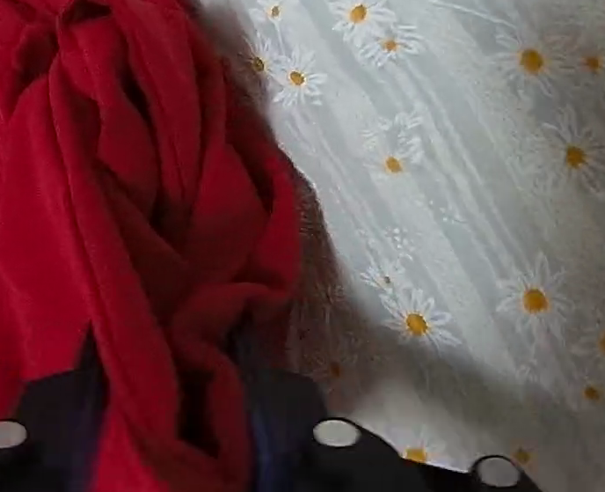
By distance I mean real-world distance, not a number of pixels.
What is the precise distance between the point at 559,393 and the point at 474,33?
0.084m

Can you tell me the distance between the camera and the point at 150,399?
0.106 m

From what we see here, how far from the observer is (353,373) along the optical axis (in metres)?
0.155

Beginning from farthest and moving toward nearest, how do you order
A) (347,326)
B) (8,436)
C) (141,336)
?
(347,326)
(141,336)
(8,436)

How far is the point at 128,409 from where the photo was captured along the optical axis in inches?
4.08

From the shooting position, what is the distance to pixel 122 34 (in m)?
0.138

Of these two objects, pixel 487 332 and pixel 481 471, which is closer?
pixel 481 471

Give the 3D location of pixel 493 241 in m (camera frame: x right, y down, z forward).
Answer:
(0.045, 0.000, 0.120)

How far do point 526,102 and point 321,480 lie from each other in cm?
8.6

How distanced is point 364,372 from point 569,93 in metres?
0.092

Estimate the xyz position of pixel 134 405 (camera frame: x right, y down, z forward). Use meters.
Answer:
(-0.033, 0.033, 0.104)

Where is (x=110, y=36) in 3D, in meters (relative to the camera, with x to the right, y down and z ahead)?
(-0.052, -0.059, 0.137)

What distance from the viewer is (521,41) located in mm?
108

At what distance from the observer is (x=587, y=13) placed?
0.316ft

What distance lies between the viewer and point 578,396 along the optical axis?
10.7 centimetres

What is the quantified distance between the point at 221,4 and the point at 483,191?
11.5 cm

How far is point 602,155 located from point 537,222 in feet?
0.069

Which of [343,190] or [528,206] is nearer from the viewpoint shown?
[528,206]

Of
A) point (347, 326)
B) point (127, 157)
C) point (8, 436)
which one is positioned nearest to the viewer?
point (8, 436)

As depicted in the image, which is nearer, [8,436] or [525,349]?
[8,436]

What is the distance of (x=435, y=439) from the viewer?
5.33 inches

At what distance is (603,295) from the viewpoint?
102mm

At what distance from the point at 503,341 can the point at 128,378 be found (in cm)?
8.4
